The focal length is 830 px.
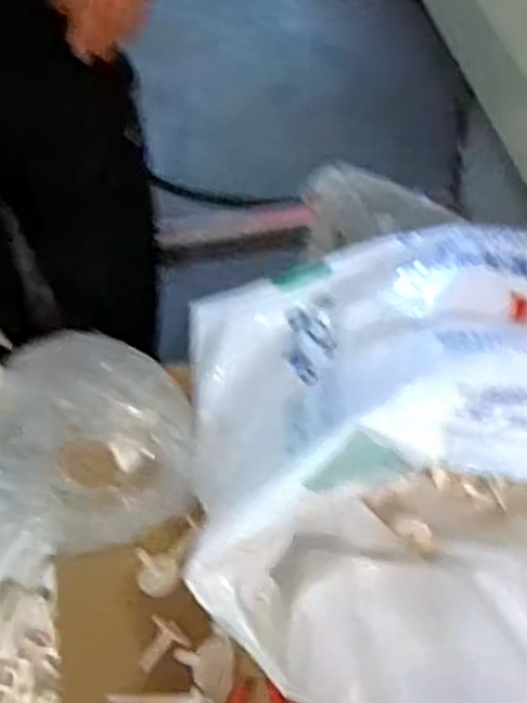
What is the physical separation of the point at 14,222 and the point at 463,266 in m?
0.757

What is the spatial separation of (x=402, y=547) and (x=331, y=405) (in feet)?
0.616

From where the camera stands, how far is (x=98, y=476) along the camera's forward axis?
76.5 cm

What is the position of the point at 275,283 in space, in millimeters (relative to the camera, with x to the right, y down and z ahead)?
(13, -62, 766)

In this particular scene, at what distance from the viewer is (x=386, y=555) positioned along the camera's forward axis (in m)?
0.660

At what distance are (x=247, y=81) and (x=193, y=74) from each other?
18.4 centimetres

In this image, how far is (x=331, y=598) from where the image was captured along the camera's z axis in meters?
0.625

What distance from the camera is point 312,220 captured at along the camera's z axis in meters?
1.416

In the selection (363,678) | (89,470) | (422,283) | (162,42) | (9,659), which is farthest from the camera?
(162,42)

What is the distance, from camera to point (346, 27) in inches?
109.19

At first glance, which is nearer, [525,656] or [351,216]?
[525,656]

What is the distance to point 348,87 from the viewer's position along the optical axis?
2782 mm

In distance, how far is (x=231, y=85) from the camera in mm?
2710

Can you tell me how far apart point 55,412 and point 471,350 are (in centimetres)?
35.8

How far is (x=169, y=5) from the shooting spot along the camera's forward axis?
8.627 feet

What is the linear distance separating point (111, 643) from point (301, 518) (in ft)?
0.586

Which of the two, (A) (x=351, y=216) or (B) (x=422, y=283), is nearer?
(B) (x=422, y=283)

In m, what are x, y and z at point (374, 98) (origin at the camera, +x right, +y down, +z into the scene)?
(0.378, -0.856, 2.783)

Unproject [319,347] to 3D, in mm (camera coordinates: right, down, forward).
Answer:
(48, -3, 704)

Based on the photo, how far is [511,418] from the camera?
526mm

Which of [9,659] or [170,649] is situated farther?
[9,659]

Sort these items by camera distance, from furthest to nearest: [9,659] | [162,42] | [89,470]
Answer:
1. [162,42]
2. [9,659]
3. [89,470]

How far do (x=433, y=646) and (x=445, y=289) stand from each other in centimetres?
28.5
